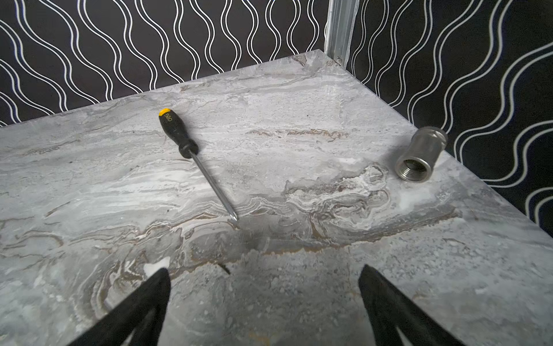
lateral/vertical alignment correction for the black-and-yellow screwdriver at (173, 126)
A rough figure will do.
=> left 0.12 meters, then up 0.02 meters
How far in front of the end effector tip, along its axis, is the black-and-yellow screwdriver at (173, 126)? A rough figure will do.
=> 0.18 meters
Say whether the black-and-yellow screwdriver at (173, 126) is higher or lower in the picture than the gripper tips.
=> higher
